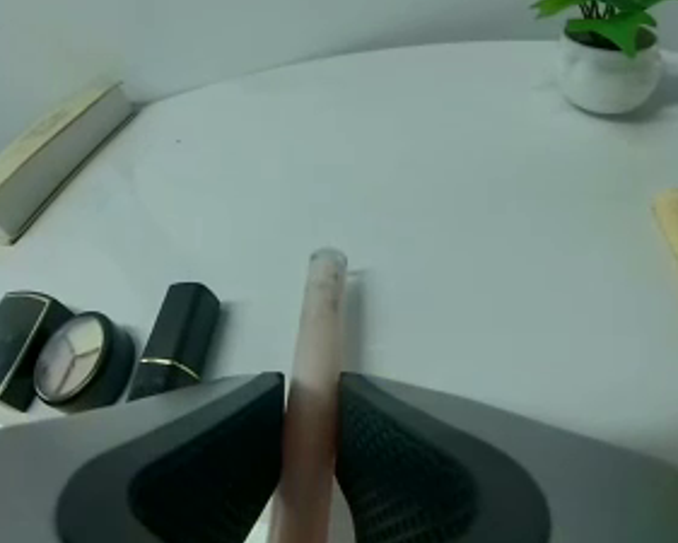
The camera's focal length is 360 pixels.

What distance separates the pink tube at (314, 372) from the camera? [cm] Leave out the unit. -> 12.4
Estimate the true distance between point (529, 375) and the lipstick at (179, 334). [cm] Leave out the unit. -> 12.7
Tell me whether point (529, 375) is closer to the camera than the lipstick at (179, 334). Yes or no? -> yes
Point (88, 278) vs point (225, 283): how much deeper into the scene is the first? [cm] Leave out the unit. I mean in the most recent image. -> 3.1
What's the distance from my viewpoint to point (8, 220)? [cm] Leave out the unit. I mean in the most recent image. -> 25.8
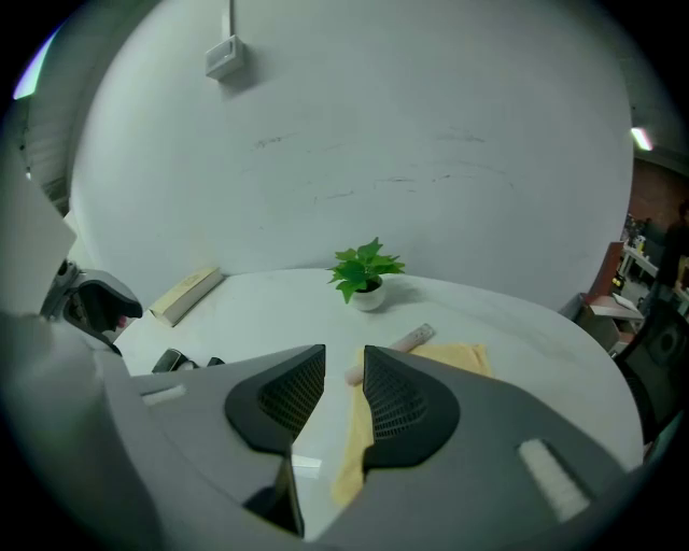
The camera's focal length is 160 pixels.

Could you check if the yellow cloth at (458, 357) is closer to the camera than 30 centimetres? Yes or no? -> yes
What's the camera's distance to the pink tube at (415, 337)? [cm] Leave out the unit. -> 18.3
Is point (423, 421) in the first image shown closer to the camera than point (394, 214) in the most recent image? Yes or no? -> yes
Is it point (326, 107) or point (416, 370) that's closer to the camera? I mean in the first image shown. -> point (416, 370)
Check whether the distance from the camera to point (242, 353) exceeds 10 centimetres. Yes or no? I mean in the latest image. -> yes
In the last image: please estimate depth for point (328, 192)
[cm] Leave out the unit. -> 33.3
